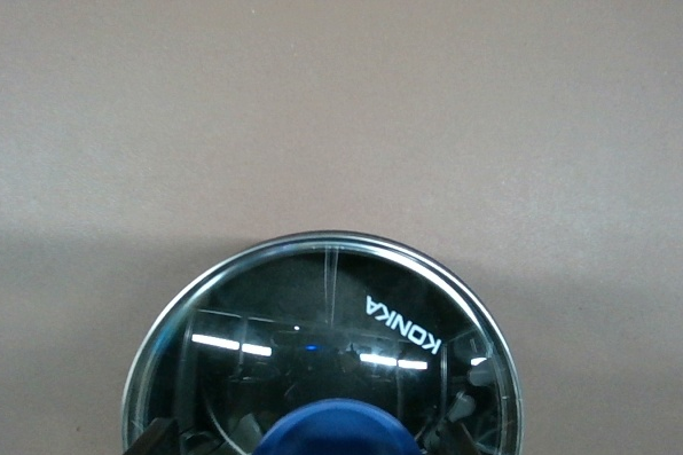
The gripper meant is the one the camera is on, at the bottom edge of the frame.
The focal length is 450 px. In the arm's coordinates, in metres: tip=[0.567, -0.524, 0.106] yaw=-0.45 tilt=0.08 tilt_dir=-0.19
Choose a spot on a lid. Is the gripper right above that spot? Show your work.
Lid: at (309, 318)
Where the gripper would land: (310, 447)
Gap right in the picture ≈ 0.001 m
Gap up in the picture ≈ 0.044 m
Picture right, in the arm's axes = (cos(yaw), sin(yaw)) = (cos(-0.45), sin(-0.45)) = (0.900, -0.435)
Picture up, in the arm's axes = (-sin(yaw), cos(yaw)) = (0.435, 0.900)
Move = gap right × picture right + gap up × picture up = 0.001 × (0.900, -0.435) + 0.044 × (0.435, 0.900) = (0.020, 0.039) m
Goal = tip + move = (0.567, -0.524) + (0.020, 0.039) = (0.587, -0.485) m
Distance to move = √(0.020² + 0.039²) = 0.044 m
Lined up (within 0.02 m)? 0.044 ≥ 0.02, so no
